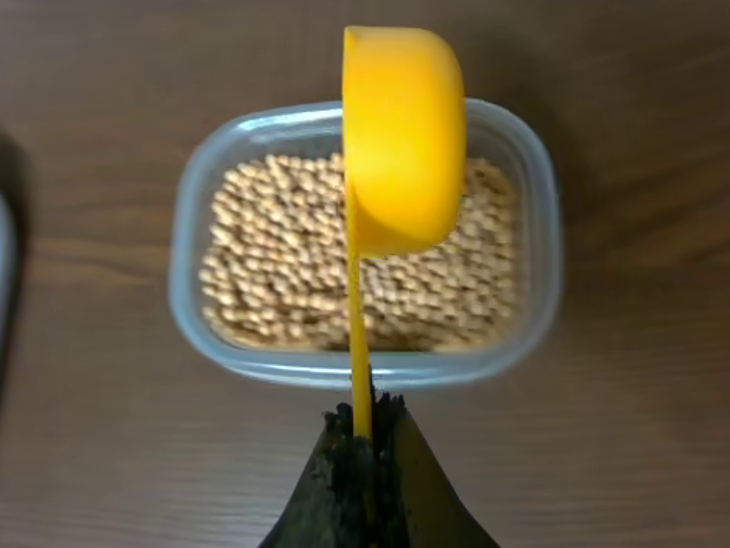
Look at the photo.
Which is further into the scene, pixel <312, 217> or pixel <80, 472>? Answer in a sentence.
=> Between pixel <312, 217> and pixel <80, 472>, the object deeper in the scene is pixel <80, 472>.
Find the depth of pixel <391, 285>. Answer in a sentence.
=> Pixel <391, 285> has a depth from the camera of 230 millimeters.
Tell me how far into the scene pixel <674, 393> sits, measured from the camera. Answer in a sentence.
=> In camera coordinates, pixel <674, 393> has a depth of 241 millimeters.
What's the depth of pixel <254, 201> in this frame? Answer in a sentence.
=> From the viewpoint of this photo, pixel <254, 201> is 237 millimeters away.
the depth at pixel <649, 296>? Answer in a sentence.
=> The camera is separated from pixel <649, 296> by 253 millimeters.
